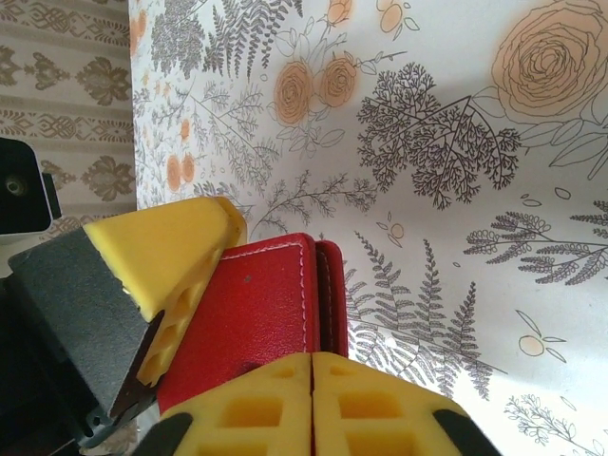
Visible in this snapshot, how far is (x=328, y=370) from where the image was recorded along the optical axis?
0.08 meters

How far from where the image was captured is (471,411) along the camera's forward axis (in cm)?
16.0

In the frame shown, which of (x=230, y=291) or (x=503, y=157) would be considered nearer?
(x=230, y=291)

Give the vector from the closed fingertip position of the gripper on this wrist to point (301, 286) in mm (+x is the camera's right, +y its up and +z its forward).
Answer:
(-3, 19, 9)

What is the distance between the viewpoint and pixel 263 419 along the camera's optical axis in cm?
7.2

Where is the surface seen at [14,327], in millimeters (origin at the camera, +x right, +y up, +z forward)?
(-95, -32, 119)

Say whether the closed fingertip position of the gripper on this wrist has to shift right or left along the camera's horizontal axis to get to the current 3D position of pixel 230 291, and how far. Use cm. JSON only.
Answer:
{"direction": "left", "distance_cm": 2.5}

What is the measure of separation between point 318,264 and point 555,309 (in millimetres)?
91

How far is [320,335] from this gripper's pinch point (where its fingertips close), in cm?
1.4

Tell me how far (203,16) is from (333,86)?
0.617 ft

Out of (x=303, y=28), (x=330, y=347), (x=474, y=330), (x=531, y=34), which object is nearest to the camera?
(x=330, y=347)

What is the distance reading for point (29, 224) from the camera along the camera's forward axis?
15.5 cm

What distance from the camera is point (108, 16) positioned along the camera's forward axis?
1.735ft

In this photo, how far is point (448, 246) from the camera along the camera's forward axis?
6.40 inches

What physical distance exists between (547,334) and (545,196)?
0.05m

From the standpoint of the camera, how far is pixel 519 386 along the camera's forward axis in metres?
0.14

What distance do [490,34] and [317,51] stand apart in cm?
10.3

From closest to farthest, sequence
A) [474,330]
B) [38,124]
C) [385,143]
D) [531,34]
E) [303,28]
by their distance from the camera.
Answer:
[531,34] → [474,330] → [385,143] → [303,28] → [38,124]

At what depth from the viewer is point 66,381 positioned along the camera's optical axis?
0.12m

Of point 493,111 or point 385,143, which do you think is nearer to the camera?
point 493,111

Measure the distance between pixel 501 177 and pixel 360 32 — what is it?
10.6 cm

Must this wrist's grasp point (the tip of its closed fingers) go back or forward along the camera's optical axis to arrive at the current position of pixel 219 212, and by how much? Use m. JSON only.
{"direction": "forward", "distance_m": 0.027}

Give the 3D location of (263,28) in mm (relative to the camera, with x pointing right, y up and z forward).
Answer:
(-30, 138, 257)

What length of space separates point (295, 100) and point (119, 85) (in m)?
0.44

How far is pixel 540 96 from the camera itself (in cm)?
13.1

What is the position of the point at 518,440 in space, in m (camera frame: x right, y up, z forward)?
(0.084, -0.084, 0.145)

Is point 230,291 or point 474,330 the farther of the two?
point 474,330
